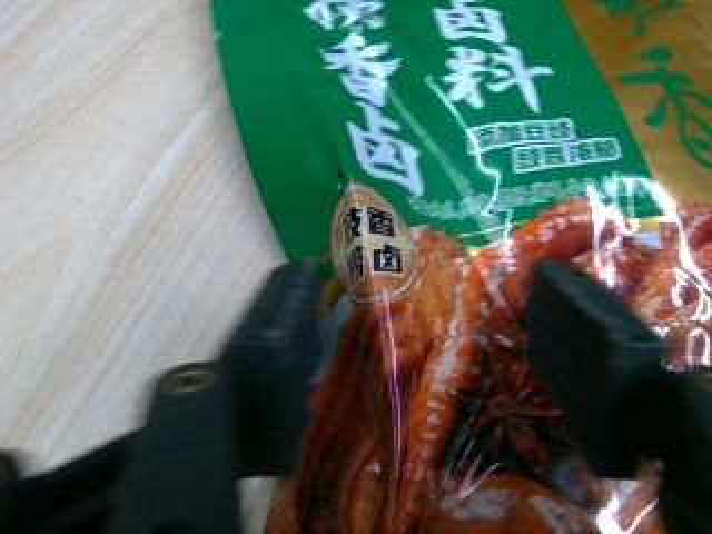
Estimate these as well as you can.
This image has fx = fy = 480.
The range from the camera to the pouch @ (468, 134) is 97 millimeters.
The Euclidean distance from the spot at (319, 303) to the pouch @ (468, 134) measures 45 millimeters.
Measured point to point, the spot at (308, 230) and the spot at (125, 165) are 61 millimeters apart.
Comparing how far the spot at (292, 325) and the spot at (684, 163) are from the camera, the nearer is the spot at (292, 325).
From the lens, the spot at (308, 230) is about 99 millimeters away.
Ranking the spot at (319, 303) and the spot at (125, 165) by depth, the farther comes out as the spot at (125, 165).
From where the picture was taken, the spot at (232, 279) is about 117 millimeters away.
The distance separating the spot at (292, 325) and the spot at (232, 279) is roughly 47 millimeters.
